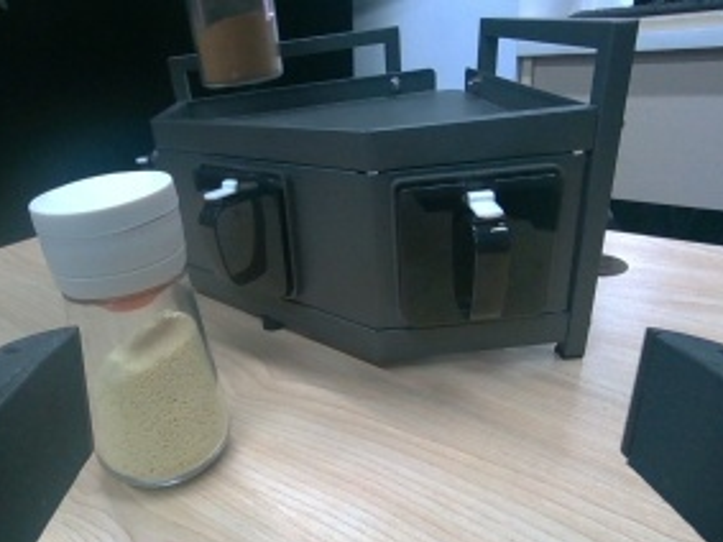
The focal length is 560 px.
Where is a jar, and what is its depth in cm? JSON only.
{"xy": [249, 34], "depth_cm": 38.5}
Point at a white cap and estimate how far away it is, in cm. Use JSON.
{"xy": [106, 218], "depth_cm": 21.1}
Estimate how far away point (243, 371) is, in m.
0.365
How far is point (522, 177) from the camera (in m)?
0.281
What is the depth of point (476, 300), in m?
0.285
